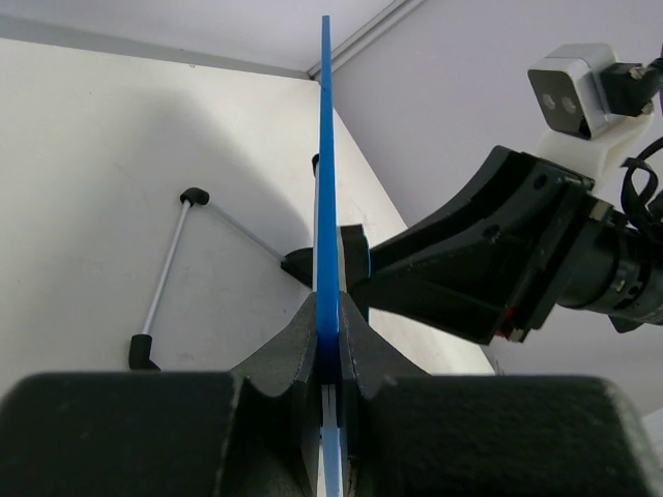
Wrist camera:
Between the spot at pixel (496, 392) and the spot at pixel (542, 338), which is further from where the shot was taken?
The spot at pixel (542, 338).
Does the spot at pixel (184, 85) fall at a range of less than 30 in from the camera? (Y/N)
Y.
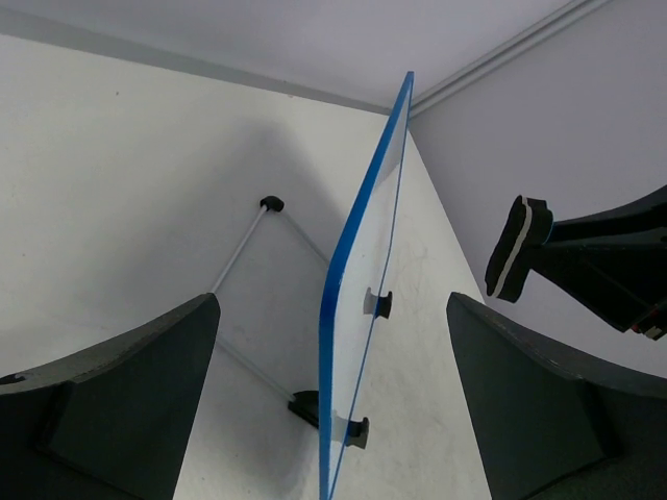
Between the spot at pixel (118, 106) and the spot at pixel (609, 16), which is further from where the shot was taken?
The spot at pixel (609, 16).
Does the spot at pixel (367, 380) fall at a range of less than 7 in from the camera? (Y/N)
N.
